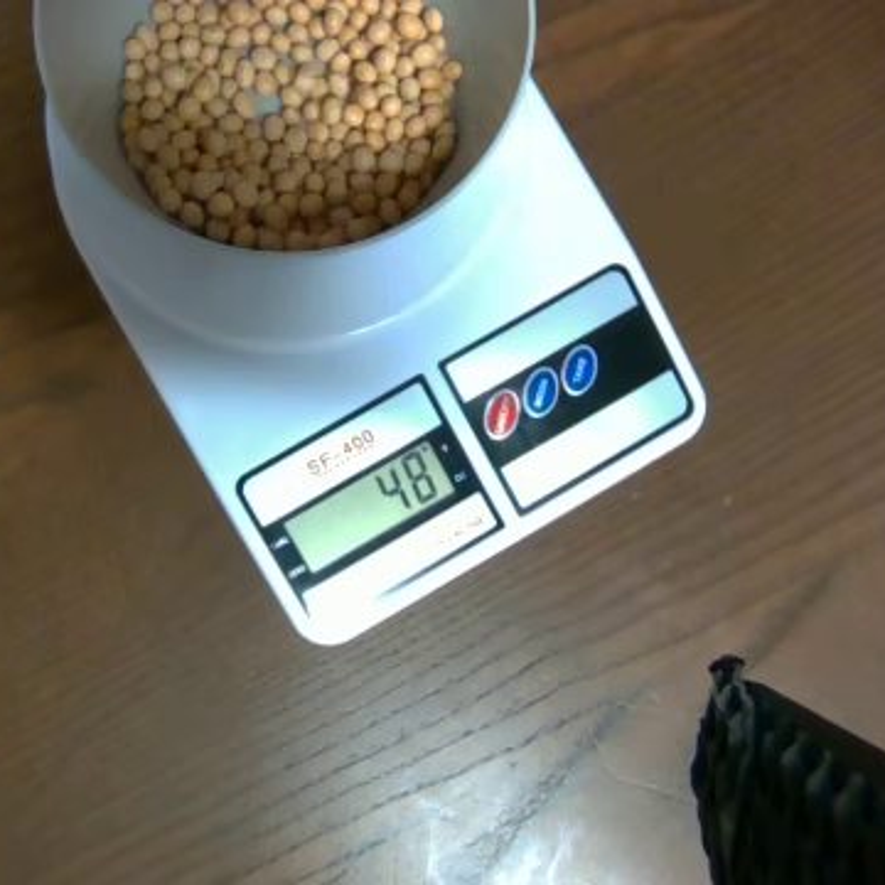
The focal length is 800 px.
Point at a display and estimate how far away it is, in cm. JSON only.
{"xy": [389, 495], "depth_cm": 24.9}
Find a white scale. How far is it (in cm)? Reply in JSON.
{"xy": [401, 438], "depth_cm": 24.9}
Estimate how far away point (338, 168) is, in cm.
22.1
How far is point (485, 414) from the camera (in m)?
0.251
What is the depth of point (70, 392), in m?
0.266
